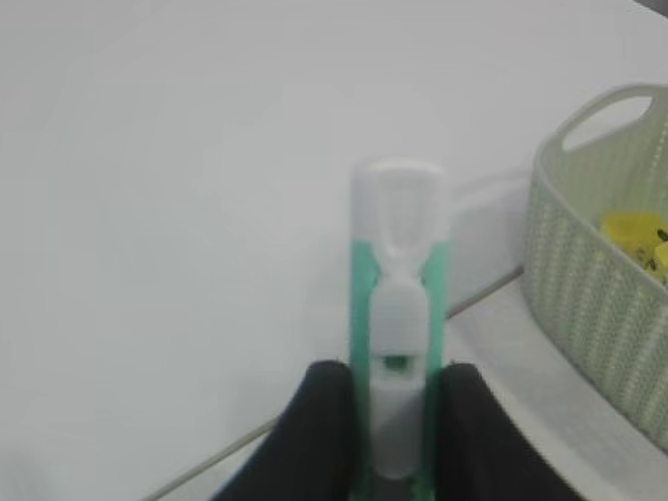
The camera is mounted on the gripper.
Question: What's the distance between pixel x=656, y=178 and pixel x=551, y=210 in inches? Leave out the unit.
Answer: 5

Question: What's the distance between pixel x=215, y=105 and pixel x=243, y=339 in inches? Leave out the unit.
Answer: 8

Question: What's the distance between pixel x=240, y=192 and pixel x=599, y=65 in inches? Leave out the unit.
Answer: 12

